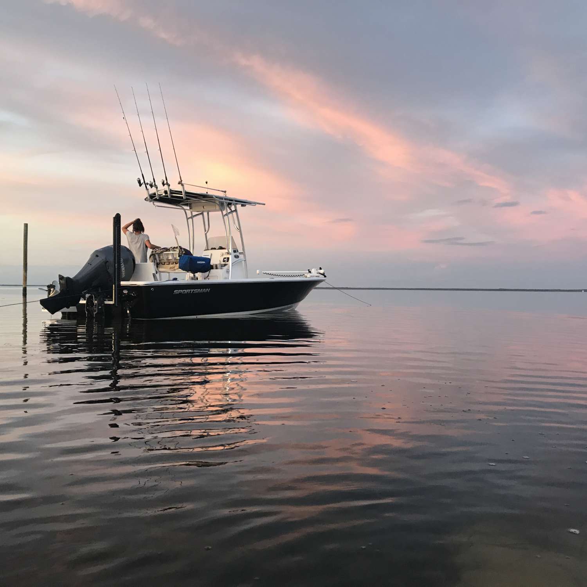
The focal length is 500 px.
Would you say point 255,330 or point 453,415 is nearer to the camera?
point 453,415

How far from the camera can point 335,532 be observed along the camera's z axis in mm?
2869

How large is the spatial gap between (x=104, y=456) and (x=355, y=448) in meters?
2.10

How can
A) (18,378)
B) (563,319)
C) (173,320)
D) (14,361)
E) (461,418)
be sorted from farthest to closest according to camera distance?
(563,319) → (173,320) → (14,361) → (18,378) → (461,418)

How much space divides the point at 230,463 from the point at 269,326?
13390 mm

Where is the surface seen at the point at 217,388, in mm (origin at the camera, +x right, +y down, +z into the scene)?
(-1051, 1305, 6945)

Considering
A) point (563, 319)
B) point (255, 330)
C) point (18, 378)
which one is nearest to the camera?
point (18, 378)

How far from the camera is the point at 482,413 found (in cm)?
583

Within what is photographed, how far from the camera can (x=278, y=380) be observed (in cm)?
759

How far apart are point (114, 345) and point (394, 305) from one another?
32.5 meters

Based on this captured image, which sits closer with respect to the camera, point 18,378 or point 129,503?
point 129,503

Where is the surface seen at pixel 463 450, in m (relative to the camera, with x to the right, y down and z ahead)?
(1.50, 1.38, 4.44)

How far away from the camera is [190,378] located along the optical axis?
25.1ft

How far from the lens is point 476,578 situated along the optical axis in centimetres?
247

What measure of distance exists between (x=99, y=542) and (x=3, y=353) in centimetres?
868

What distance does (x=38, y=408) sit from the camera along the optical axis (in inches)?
220

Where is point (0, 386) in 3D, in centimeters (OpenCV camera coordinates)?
(-391, 125, 671)

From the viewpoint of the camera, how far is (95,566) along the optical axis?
8.09ft

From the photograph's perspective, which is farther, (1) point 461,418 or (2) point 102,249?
(2) point 102,249

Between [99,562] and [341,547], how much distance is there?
1.24 metres

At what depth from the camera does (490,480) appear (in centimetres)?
373

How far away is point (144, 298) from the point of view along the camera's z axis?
1745 cm

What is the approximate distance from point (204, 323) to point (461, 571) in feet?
52.0
